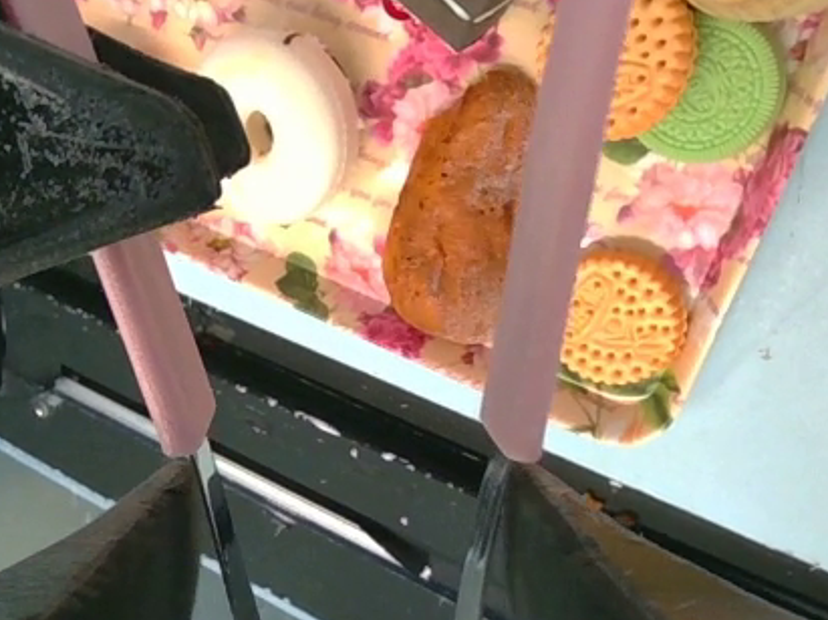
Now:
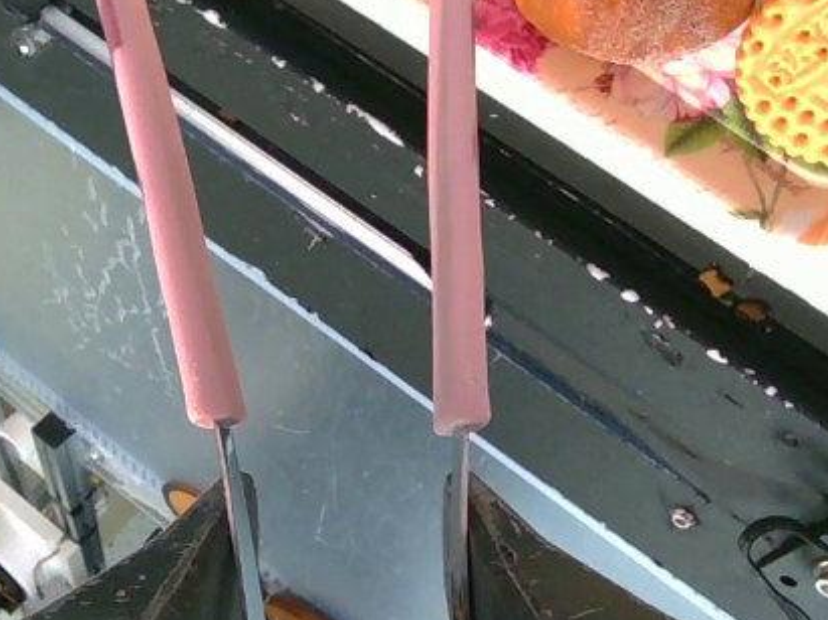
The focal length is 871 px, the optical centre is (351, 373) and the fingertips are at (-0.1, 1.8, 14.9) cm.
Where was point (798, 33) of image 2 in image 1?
[572, 302]
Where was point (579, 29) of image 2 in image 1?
[437, 319]
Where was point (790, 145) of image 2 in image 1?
[593, 375]
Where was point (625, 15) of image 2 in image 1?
[464, 306]
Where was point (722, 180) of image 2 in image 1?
[559, 409]
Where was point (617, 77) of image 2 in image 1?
[475, 353]
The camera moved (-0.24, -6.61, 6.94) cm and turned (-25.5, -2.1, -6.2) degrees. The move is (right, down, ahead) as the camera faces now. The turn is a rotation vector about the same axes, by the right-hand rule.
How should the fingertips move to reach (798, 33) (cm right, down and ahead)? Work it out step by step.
In image 1: (572, 302)
Lens distortion: small
With the camera's turn undone = (572, 302) rotated by (25.5, 2.1, 6.2) degrees = (673, -103)
Disparity in y = -103 - 33 = -136 px
Pixels from centre = -103 - 373 = -476 px
Depth = (focal length * move down - pixels from centre * move ahead) / disparity = (871 * (-6.61) - (-476) * 6.94) / (-136) = (-5757.31 - (-3303.44)) / (-136) = -2453.87 / (-136) = 18.0 cm
Right of the camera ~ 9.3 cm
Down from the camera ~ -7.2 cm
From the fingertips = (right, down, depth) - fingertips = (9.3, -7.2, 18.0) - (-0.1, 1.8, 14.9) = (9.4, -9.0, 3.1) cm
Would the fingertips close on that exact spot? no
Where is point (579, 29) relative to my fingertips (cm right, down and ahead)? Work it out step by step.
In image 1: (437, 319)
Lens distortion: small
With the camera's turn undone = (437, 319) rotated by (25.5, 2.1, 6.2) degrees = (514, -97)
Disparity in y = -97 - 29 = -126 px
Pixels from centre = -97 - 373 = -470 px
Depth = (focal length * move down - pixels from centre * move ahead) / disparity = (871 * (-6.61) - (-470) * 6.94) / (-126) = (-5757.31 - (-3261.8)) / (-126) = -2495.51 / (-126) = 19.8 cm
Right of the camera = (x - centre x) * depth / focal length = (579 - 351) * 19.8 / 871 = 5.2 cm
Down from the camera = (y - centre y) * depth / focal length = (29 - 373) * 19.8 / 871 = -7.8 cm
From the fingertips = (right, down, depth) - fingertips = (5.2, -7.8, 19.8) - (-0.1, 1.8, 14.9) = (5.3, -9.6, 4.9) cm
Would the fingertips close on that exact spot? no
